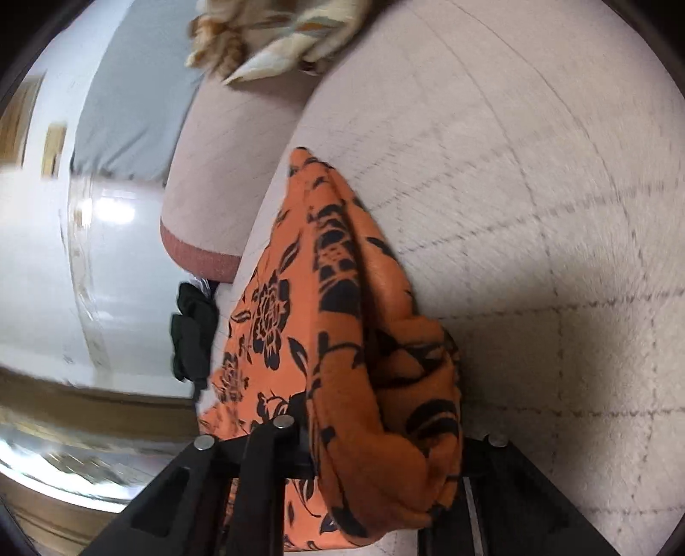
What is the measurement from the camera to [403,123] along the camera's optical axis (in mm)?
139

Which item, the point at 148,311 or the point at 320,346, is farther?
the point at 148,311

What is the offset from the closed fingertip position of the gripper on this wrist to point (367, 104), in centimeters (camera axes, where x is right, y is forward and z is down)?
(1.8, 4.9, -20.0)

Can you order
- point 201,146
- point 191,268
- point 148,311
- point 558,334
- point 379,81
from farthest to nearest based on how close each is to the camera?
point 148,311 > point 191,268 > point 201,146 > point 379,81 > point 558,334

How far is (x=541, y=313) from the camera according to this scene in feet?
0.23

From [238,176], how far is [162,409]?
1.08m

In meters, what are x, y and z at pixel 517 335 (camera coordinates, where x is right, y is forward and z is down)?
(0.059, 0.076, 0.013)

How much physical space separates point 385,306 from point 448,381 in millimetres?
41

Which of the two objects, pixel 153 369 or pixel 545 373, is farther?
pixel 153 369

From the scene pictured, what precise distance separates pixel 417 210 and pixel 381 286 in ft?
0.15

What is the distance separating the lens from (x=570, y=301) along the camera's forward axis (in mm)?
61

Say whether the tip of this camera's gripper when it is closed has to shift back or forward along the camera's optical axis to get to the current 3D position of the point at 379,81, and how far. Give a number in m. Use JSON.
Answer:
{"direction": "forward", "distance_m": 0.039}

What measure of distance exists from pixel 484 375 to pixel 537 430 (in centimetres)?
3.0

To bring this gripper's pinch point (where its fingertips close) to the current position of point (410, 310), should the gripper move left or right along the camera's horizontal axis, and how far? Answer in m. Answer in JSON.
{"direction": "right", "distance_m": 0.027}

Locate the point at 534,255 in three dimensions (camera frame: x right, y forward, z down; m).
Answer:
(0.065, 0.073, -0.015)

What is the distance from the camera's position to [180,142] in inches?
13.85

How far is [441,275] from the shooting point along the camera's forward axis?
0.11 m

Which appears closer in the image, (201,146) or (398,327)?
(398,327)

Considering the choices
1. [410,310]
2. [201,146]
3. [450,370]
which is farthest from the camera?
[201,146]

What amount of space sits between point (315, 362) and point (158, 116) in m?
0.61

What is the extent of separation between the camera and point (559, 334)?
0.206 feet

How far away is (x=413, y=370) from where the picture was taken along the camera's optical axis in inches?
3.39

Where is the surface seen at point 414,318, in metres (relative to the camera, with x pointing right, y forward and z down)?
(0.027, 0.100, 0.008)

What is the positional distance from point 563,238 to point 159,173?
0.69m

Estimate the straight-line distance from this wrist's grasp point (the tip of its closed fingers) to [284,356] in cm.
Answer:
5.7

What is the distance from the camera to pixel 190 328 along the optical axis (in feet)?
1.67

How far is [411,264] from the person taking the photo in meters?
0.12
